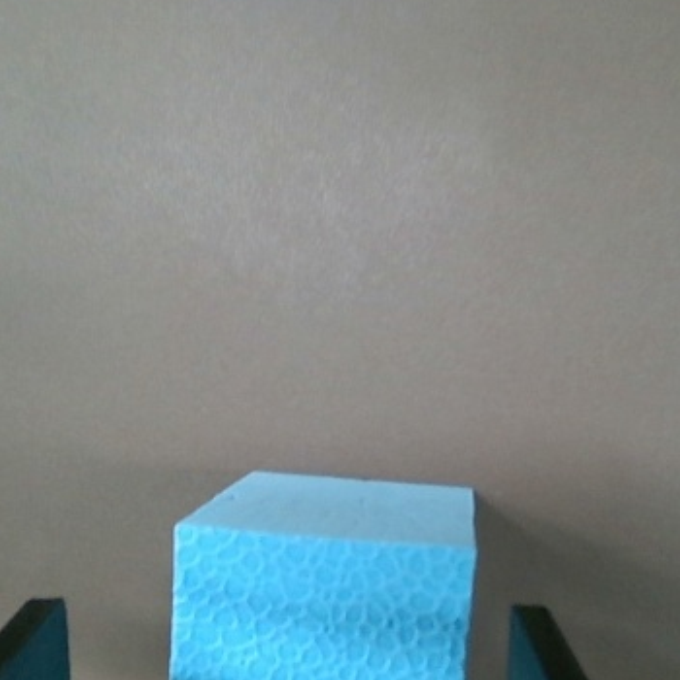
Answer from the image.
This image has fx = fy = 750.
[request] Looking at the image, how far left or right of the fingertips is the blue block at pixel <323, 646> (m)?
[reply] 0.007 m to the right
